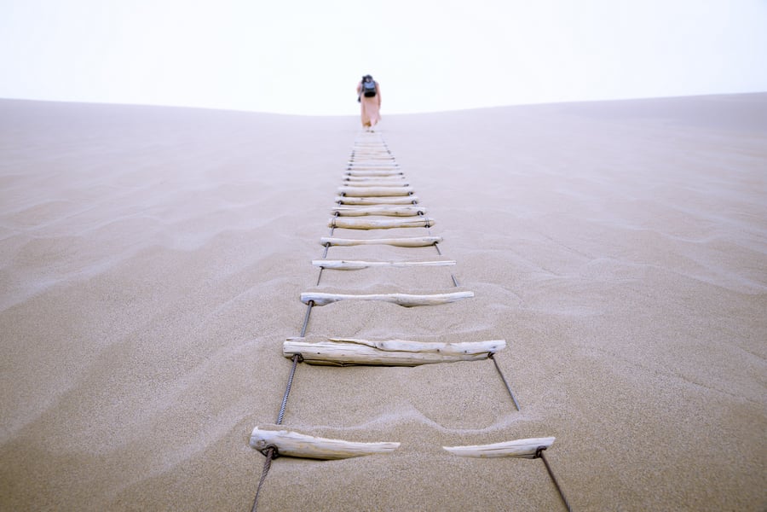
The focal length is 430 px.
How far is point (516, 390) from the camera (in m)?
1.365
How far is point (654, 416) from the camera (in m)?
1.259
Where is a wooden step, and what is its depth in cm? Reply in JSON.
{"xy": [386, 297], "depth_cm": 178.6}
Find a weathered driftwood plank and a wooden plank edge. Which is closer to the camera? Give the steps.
Weathered driftwood plank: pixel (386, 352), depth ≈ 146.2 cm
Wooden plank edge: pixel (314, 445), depth ≈ 115.9 cm
Depths: 115.9 < 146.2
Closer to the camera: wooden plank edge
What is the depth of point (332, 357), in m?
1.452
